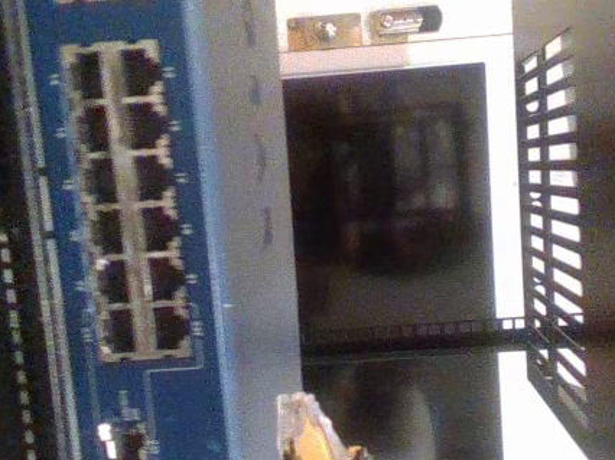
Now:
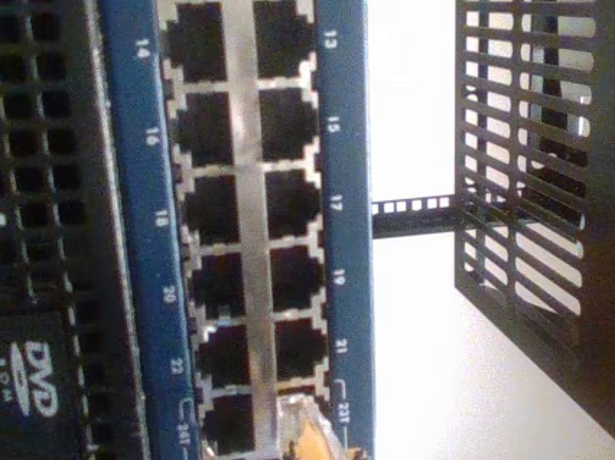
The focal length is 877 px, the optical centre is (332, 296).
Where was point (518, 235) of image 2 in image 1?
[559, 318]
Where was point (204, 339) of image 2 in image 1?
[97, 267]
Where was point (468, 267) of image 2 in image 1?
[539, 362]
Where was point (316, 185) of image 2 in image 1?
[167, 164]
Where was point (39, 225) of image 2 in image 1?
out of view
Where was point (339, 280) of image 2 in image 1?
[186, 229]
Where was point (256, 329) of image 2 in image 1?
[131, 261]
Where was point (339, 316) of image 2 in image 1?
[188, 255]
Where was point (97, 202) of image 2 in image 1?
[16, 164]
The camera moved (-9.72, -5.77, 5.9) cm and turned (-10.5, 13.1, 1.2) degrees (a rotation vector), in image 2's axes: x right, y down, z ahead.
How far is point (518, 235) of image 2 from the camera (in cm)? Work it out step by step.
In image 1: (559, 318)
Lens distortion: small
Without the rotation = (559, 318) rotated by (10.5, -13.1, -1.2) degrees = (353, 155)
Parallax in x = 353 - 518 = -165 px
Pixels from centre = 353 - 332 = 21 px
Depth = (focal length · move right - pixels from centre · move ahead) / parallax = (877 · (-9.72) - 21 · 5.9) / (-165) = (-8524.44 - 123.9) / (-165) = -8648.34 / (-165) = 52.4 cm
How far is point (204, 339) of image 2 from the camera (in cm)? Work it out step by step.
In image 1: (97, 267)
Lens distortion: small
Without the rotation = (97, 267) rotated by (10.5, -13.1, -1.2) degrees = (-148, 100)
Parallax in x = -148 - 204 = -352 px
Pixels from centre = -148 - 332 = -480 px
Depth = (focal length · move right - pixels from centre · move ahead) / parallax = (877 · (-9.72) - (-480) · 5.9) / (-352) = (-8524.44 - (-2832)) / (-352) = -5692.44 / (-352) = 16.2 cm
